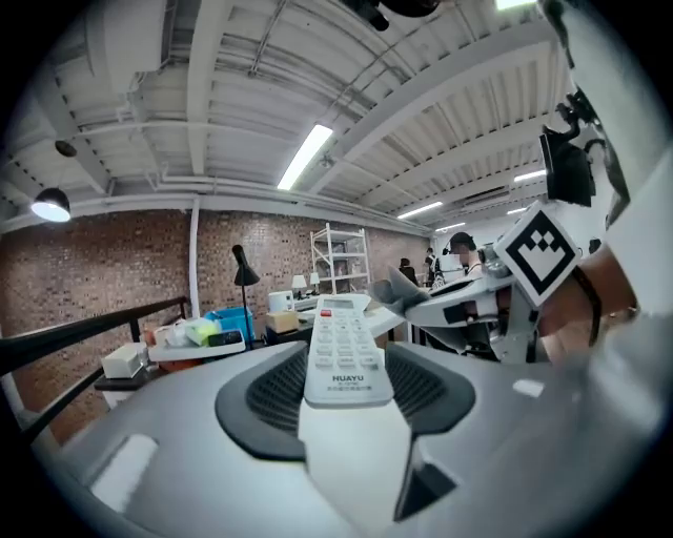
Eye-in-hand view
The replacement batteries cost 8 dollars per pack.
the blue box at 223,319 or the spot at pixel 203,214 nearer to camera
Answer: The blue box at 223,319.
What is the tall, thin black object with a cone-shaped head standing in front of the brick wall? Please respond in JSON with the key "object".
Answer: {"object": "floor lamp"}
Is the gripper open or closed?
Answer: Closed around an object
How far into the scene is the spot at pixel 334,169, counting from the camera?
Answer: 2.08 m.
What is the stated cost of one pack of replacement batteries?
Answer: One pack of replacement batteries costs 8 dollars.
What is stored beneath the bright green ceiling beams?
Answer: The ceiling beams are white, not green.
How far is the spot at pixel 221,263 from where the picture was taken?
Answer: 2.12 m.
